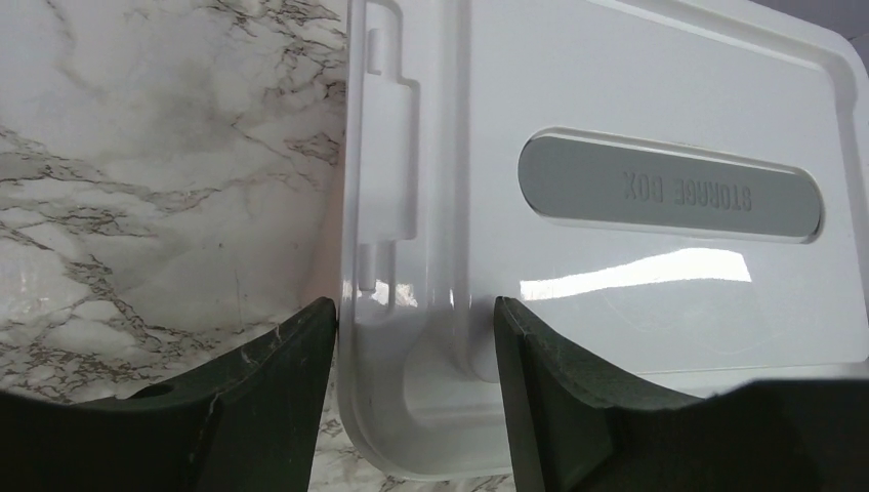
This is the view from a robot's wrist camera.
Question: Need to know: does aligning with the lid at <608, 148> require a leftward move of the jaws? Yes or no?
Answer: no

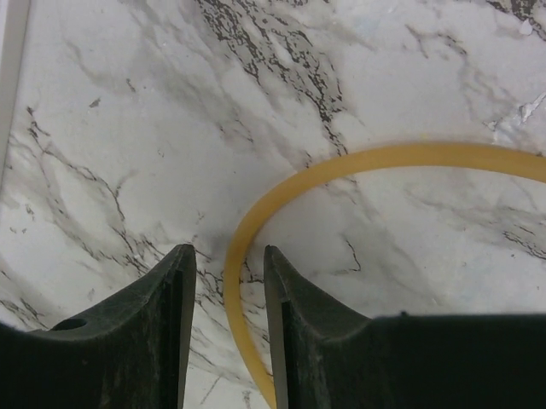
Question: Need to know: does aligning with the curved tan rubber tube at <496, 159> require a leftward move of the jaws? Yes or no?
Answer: no

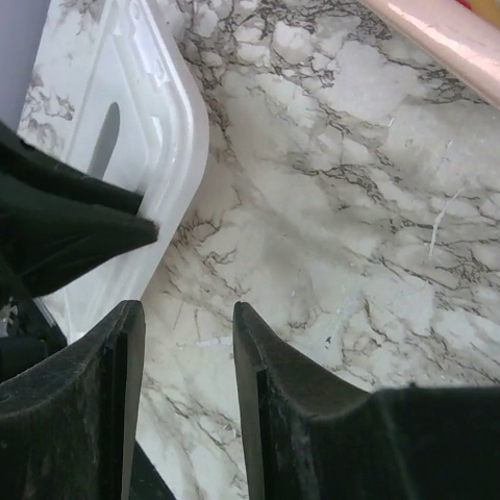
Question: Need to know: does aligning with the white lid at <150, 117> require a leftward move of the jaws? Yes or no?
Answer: yes

